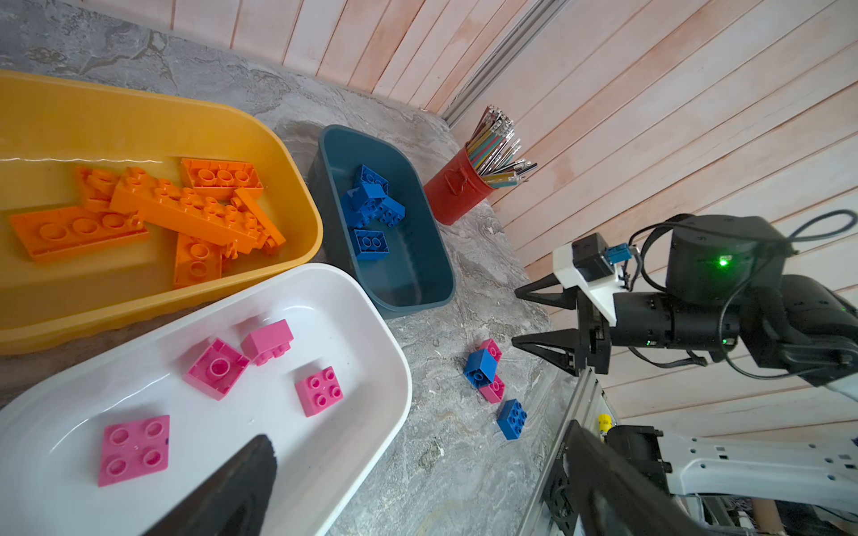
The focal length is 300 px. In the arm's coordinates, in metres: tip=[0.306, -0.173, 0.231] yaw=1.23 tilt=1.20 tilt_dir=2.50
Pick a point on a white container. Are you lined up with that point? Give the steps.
White container: at (126, 386)
Spot straight below the gripper: (243, 487)
Gap right in the image ≈ -0.094 m
Gap up in the image ≈ 0.052 m
Image right, in the arm's axes = (cos(yaw), sin(yaw)) = (cos(1.23), sin(1.23)) = (0.334, 0.942)
Image up, in the arm's axes = (-sin(yaw), cos(yaw)) = (-0.942, 0.334)
Move = gap right × image right + gap up × image up = -0.094 × (0.334, 0.942) + 0.052 × (-0.942, 0.334) = (-0.080, -0.071) m
Goal = tip + move = (0.306, -0.173) + (-0.080, -0.071) = (0.226, -0.244) m
Length of the move = √((-0.080)² + (-0.071)²) = 0.107 m
Lined up (within 0.02 m)? 0.107 ≥ 0.02, so no
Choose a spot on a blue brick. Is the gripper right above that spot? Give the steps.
Blue brick: at (511, 419)
Spot straight below the gripper: (243, 487)
Gap right in the image ≈ 0.341 m
Gap up in the image ≈ 0.087 m
Image right, in the arm's axes = (cos(yaw), sin(yaw)) = (cos(1.23), sin(1.23)) = (0.334, 0.942)
Image up, in the arm's axes = (-sin(yaw), cos(yaw)) = (-0.942, 0.334)
Move = gap right × image right + gap up × image up = 0.341 × (0.334, 0.942) + 0.087 × (-0.942, 0.334) = (0.032, 0.350) m
Goal = tip + move = (0.306, -0.173) + (0.032, 0.350) = (0.338, 0.177) m
Length of the move = √(0.032² + 0.350²) = 0.351 m
Lined up (within 0.02 m)? 0.351 ≥ 0.02, so no
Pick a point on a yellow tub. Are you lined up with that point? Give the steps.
Yellow tub: at (67, 123)
Spot straight below the gripper: (243, 487)
Gap right in the image ≈ -0.196 m
Gap up in the image ≈ 0.203 m
Image right, in the arm's axes = (cos(yaw), sin(yaw)) = (cos(1.23), sin(1.23)) = (0.334, 0.942)
Image up, in the arm's axes = (-sin(yaw), cos(yaw)) = (-0.942, 0.334)
Move = gap right × image right + gap up × image up = -0.196 × (0.334, 0.942) + 0.203 × (-0.942, 0.334) = (-0.257, -0.117) m
Goal = tip + move = (0.306, -0.173) + (-0.257, -0.117) = (0.049, -0.290) m
Length of the move = √((-0.257)² + (-0.117)²) = 0.282 m
Lined up (within 0.02 m)? 0.282 ≥ 0.02, so no
